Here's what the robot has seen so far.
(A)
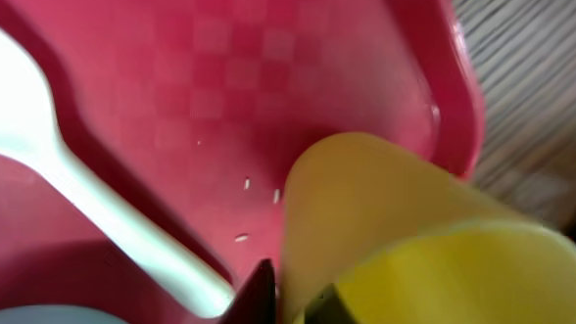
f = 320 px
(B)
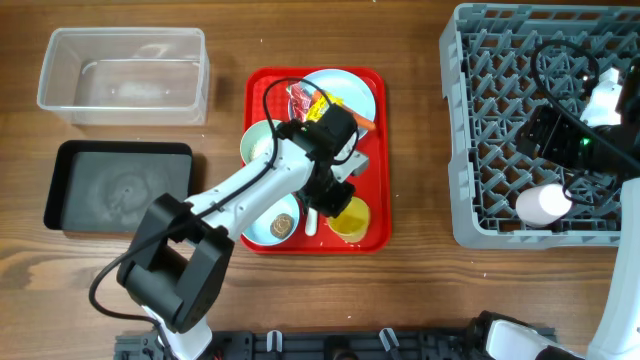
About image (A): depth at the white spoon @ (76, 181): 10.9 centimetres
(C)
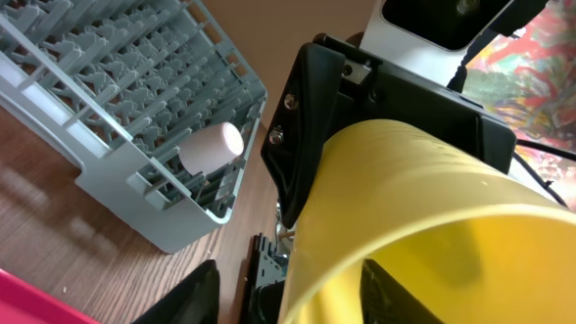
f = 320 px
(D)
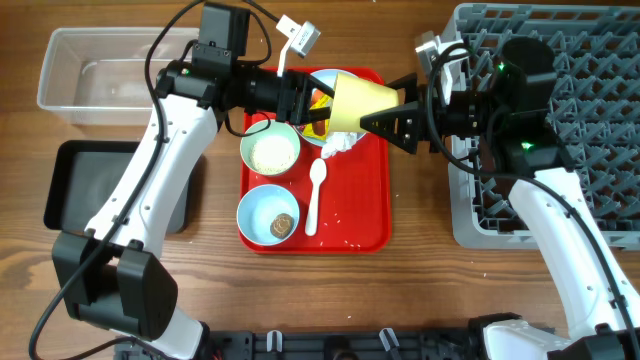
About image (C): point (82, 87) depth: 44.4 centimetres
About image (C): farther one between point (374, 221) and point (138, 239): point (138, 239)
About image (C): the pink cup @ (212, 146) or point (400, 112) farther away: the pink cup @ (212, 146)
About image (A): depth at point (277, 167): 14.3 centimetres
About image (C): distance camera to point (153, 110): 45.6 centimetres
